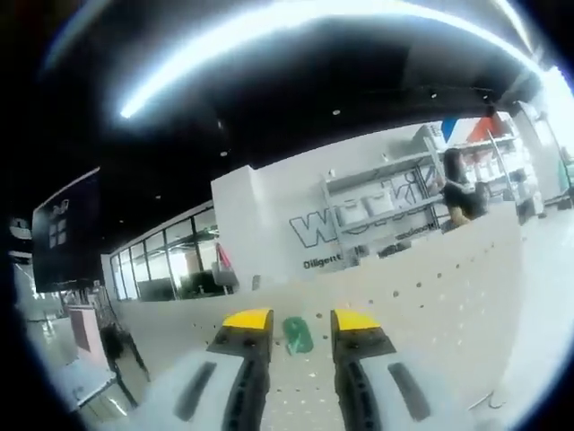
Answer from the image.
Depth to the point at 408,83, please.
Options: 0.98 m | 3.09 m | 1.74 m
1.74 m

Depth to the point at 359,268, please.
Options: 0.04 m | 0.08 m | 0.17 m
0.17 m

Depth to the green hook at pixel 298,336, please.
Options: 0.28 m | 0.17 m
0.17 m

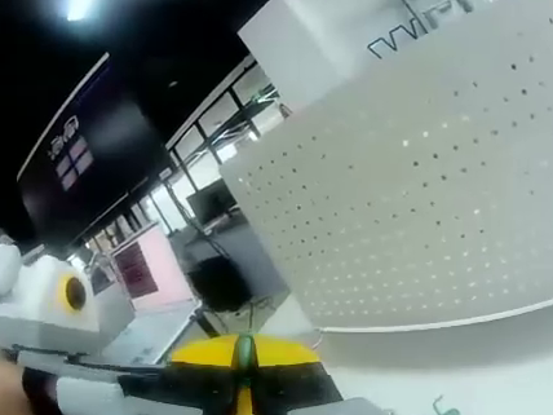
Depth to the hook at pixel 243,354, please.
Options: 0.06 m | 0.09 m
0.09 m

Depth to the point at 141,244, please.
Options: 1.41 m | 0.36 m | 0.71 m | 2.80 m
0.71 m

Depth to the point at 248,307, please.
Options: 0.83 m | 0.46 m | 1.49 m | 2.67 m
2.67 m

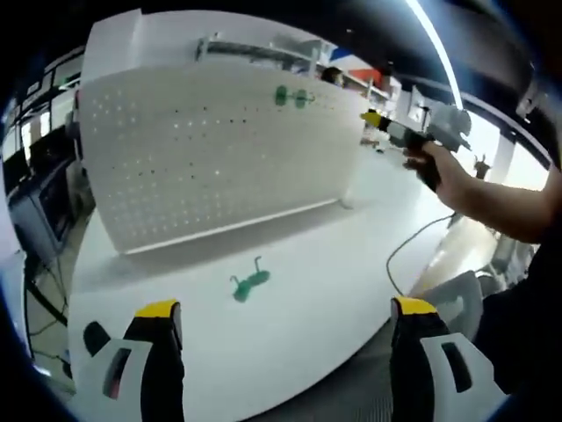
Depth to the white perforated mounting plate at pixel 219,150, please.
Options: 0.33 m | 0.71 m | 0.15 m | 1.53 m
0.33 m

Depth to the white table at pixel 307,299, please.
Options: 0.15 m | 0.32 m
0.32 m

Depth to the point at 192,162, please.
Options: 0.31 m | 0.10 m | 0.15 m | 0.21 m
0.31 m

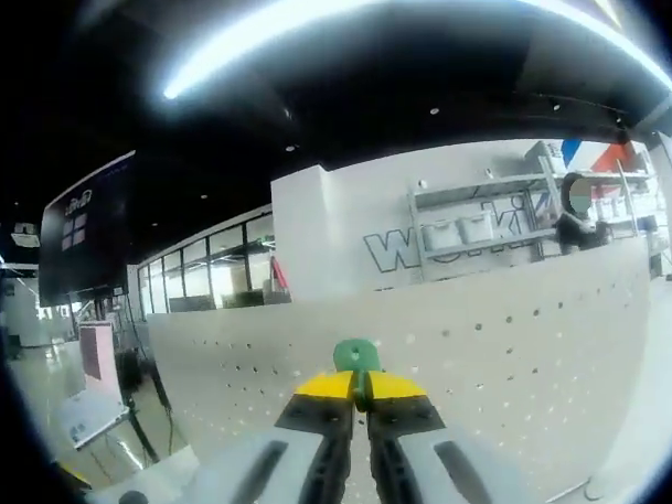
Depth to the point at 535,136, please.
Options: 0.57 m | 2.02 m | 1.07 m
2.02 m

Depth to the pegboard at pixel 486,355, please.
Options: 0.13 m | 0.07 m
0.13 m

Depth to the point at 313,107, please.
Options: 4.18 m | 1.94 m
1.94 m

